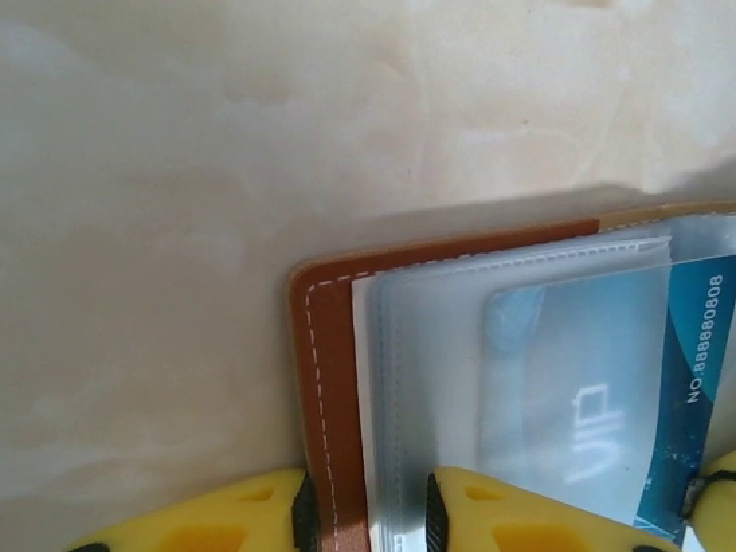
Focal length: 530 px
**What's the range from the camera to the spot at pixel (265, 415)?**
0.084 m

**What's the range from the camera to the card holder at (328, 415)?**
0.083 m

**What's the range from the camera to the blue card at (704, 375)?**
0.104 m

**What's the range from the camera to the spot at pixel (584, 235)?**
0.094 m

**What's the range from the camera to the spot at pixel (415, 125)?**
0.081 m

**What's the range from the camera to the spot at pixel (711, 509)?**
0.112 m

